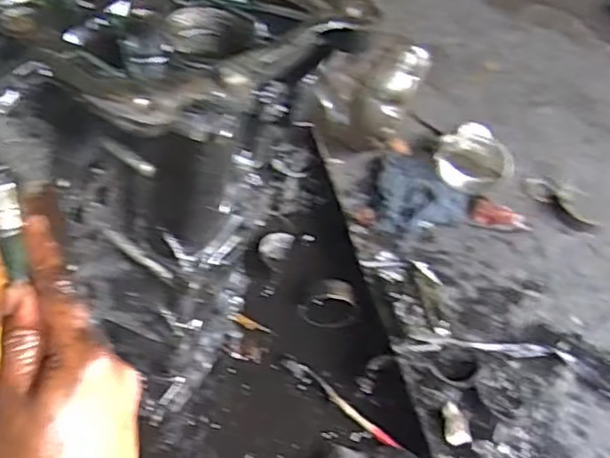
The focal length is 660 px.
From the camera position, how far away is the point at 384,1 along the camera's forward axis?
4.703ft

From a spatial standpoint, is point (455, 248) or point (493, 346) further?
point (455, 248)

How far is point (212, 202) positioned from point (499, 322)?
54.8 centimetres

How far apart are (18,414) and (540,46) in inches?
51.08

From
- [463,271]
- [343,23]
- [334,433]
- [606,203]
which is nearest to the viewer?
[343,23]

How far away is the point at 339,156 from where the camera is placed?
3.484ft

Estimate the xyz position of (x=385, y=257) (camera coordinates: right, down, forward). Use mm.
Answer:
(99, 39, 892)

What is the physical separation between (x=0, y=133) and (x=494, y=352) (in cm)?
70.8

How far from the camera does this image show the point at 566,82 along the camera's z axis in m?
1.31

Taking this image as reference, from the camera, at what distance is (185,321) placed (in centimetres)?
59.4

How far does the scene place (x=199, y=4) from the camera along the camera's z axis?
0.40 meters

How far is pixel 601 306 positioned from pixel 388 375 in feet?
1.21

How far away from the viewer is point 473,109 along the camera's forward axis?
122.6cm

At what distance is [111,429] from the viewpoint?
288mm

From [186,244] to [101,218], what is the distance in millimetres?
68

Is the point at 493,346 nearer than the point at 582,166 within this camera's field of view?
Yes

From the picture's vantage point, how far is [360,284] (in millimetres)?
839

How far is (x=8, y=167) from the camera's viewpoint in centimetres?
30.5

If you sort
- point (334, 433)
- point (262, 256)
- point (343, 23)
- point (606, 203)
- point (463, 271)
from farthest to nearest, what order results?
point (606, 203) > point (463, 271) > point (262, 256) > point (334, 433) > point (343, 23)

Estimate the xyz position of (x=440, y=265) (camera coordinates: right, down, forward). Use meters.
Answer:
(0.181, 0.054, 0.970)

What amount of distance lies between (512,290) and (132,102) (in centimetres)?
73.9

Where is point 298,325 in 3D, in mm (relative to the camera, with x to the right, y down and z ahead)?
(-11, 125, 852)

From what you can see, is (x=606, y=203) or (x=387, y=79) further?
(x=606, y=203)
